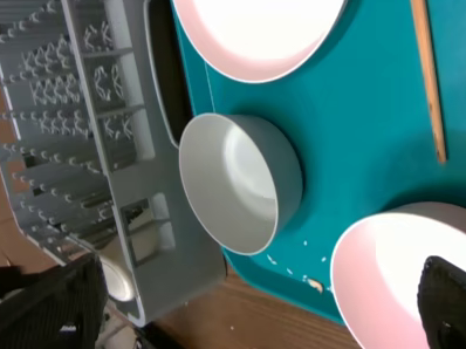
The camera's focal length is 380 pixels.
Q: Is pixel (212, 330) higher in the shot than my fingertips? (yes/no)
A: no
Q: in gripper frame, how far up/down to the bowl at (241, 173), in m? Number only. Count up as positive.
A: -0.108
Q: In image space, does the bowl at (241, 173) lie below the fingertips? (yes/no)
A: no
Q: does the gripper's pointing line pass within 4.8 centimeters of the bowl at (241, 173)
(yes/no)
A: no
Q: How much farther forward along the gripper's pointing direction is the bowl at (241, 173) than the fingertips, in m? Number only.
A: 0.236
